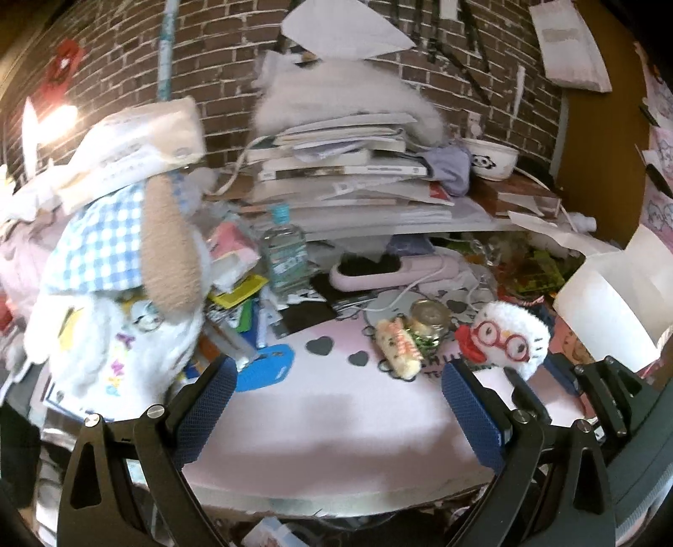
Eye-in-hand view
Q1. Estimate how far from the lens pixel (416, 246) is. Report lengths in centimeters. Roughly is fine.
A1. Depth: 37 centimeters.

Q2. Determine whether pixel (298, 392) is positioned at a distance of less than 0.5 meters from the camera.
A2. yes

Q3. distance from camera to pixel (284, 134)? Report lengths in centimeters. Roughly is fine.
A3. Depth: 35 centimeters.

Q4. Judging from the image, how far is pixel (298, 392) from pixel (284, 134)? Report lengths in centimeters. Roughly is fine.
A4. ~36 centimeters

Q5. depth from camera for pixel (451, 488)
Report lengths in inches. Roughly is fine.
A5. 6 inches, roughly.

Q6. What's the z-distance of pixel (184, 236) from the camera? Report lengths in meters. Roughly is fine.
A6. Depth: 0.16 meters.

